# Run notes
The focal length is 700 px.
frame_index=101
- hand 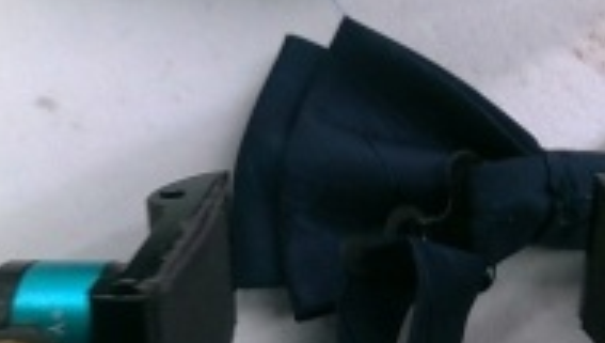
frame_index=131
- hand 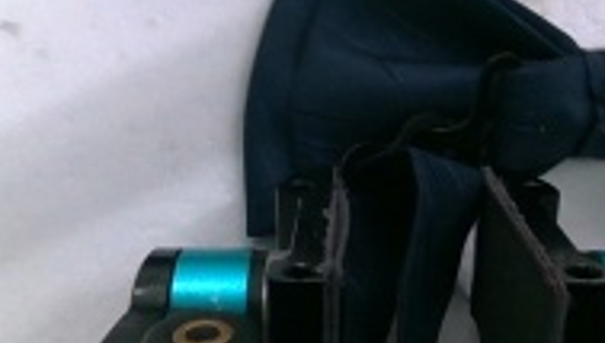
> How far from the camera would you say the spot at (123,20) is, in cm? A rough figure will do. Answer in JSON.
{"answer_cm": 13}
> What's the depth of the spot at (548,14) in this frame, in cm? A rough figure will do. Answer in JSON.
{"answer_cm": 12}
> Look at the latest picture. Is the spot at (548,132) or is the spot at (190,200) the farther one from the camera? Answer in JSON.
{"answer": "spot at (190,200)"}
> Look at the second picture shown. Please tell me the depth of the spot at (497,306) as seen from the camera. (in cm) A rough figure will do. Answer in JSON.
{"answer_cm": 9}
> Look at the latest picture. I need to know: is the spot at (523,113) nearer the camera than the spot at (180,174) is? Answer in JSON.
{"answer": true}
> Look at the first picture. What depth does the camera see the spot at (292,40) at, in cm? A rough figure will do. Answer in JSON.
{"answer_cm": 14}
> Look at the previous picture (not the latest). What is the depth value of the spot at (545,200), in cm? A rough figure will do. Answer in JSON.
{"answer_cm": 10}
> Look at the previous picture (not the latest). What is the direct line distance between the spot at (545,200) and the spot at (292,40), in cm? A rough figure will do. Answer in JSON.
{"answer_cm": 6}
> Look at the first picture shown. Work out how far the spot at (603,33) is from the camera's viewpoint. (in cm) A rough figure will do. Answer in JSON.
{"answer_cm": 15}
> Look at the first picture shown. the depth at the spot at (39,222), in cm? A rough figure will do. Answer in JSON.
{"answer_cm": 13}
